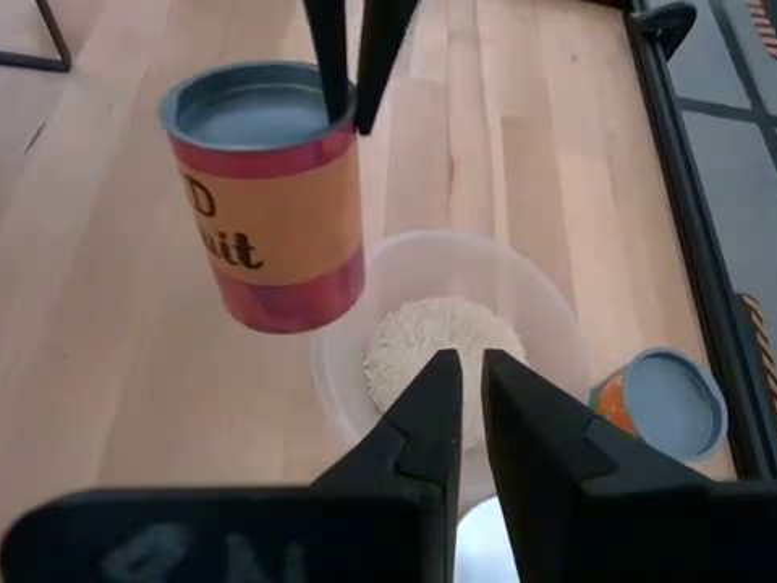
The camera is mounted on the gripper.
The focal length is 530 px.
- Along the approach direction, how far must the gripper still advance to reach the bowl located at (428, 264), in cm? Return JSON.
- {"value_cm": 24.2}
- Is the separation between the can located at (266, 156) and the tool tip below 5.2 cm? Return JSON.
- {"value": false}
